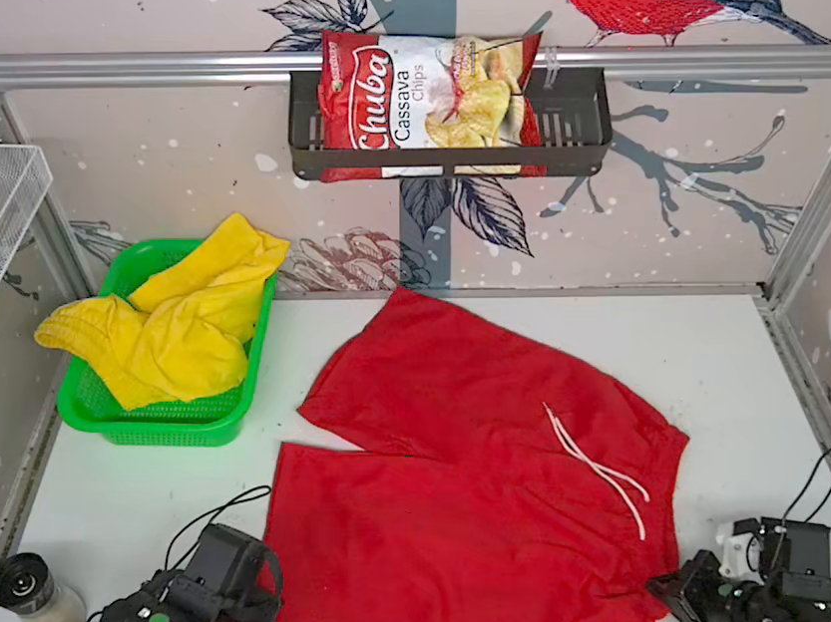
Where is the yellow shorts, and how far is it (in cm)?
(184, 330), 106.1 cm
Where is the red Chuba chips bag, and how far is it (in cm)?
(376, 91), 89.0 cm
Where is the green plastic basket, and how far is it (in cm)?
(86, 404), 102.0 cm
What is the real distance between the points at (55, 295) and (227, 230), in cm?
31.1
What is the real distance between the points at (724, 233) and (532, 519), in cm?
60.2
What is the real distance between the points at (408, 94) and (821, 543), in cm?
66.7
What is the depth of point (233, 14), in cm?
92.3
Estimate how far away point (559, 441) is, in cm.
103.3
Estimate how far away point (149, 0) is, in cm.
90.3
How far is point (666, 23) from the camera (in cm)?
93.9
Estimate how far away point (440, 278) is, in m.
1.26
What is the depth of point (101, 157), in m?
1.08
